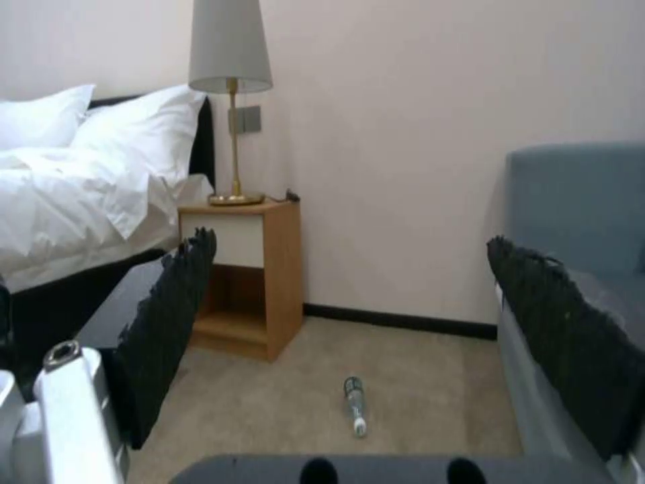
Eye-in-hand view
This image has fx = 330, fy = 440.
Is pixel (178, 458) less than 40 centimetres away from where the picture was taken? No.
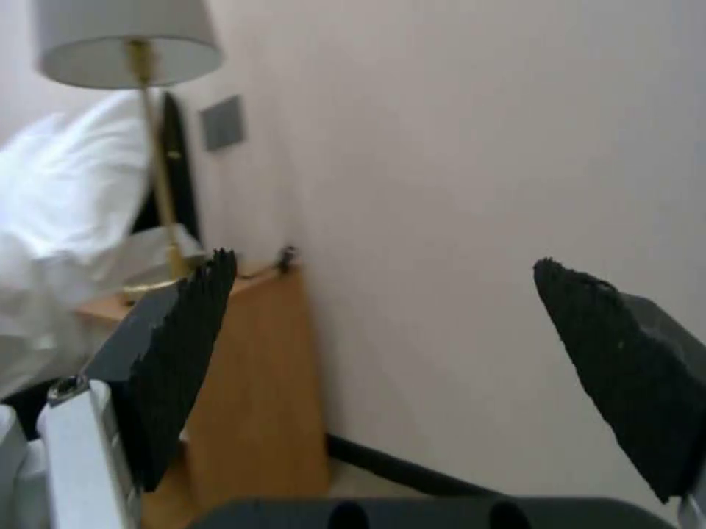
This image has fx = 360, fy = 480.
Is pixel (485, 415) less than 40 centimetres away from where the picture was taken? No.
